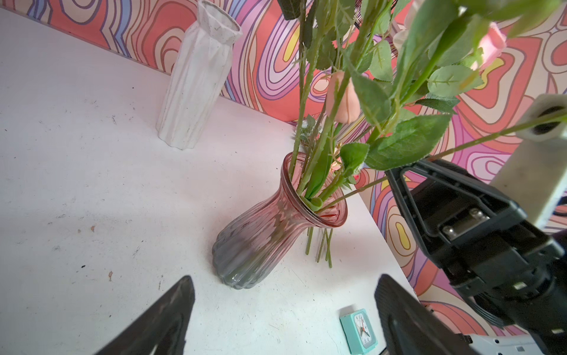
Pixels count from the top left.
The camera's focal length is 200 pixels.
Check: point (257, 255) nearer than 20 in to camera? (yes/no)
Yes.
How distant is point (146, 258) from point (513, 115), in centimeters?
94.0 cm.
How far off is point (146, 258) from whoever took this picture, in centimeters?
27.6 cm.
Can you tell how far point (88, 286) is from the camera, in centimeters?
22.8 cm.
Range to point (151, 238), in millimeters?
293 mm.
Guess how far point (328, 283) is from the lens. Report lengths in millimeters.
450 mm.
